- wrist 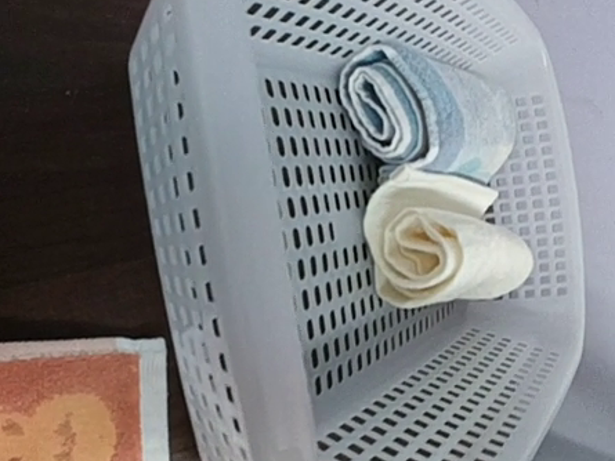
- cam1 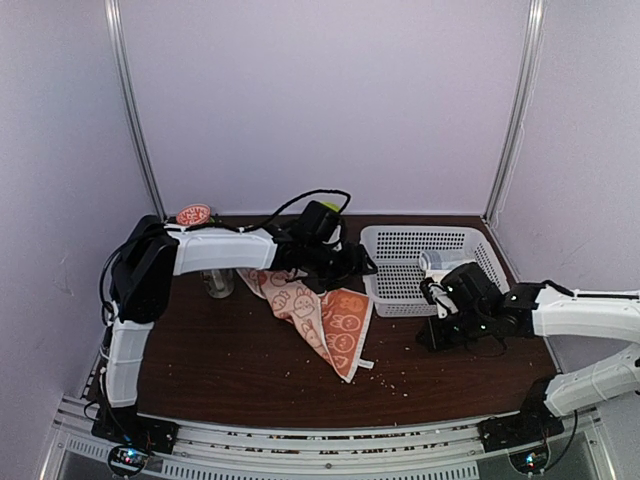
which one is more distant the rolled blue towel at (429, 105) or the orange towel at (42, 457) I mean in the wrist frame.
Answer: The rolled blue towel
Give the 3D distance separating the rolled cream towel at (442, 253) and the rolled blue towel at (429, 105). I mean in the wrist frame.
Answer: 7.8 cm
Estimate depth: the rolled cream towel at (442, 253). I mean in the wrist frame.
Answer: 24.1 cm
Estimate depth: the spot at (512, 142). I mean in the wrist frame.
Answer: 31.5 cm
